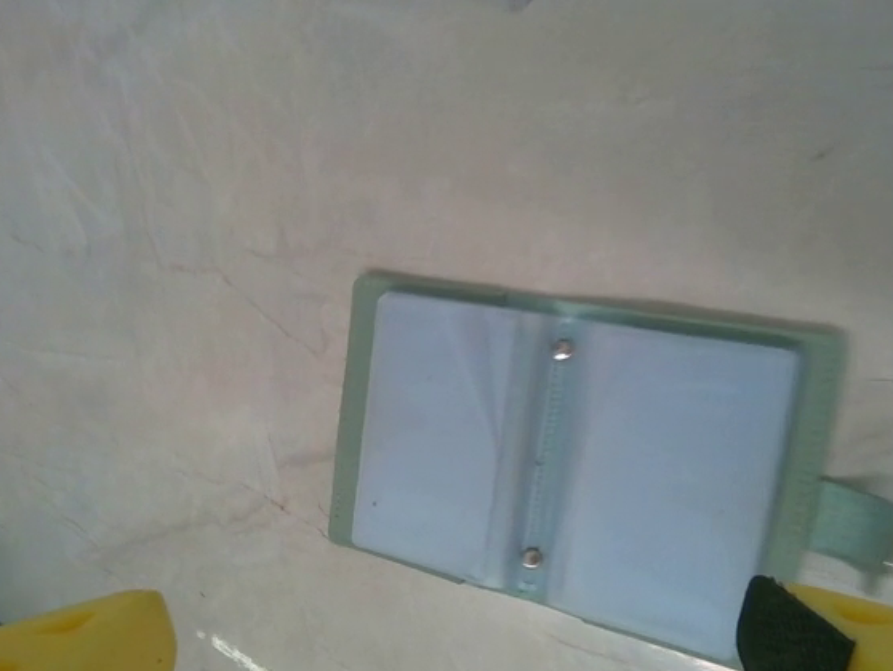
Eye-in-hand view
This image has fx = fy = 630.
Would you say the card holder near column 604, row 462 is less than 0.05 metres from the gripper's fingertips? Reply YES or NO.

NO

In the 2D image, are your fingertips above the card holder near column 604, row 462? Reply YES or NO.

NO

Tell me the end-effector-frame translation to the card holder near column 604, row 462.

right 0.047 metres, down 0.038 metres, forward 0.100 metres

